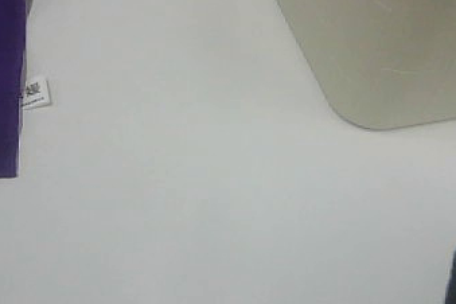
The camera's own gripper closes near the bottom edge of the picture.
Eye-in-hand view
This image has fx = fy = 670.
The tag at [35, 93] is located 35.2 cm from the end effector's fingertips.
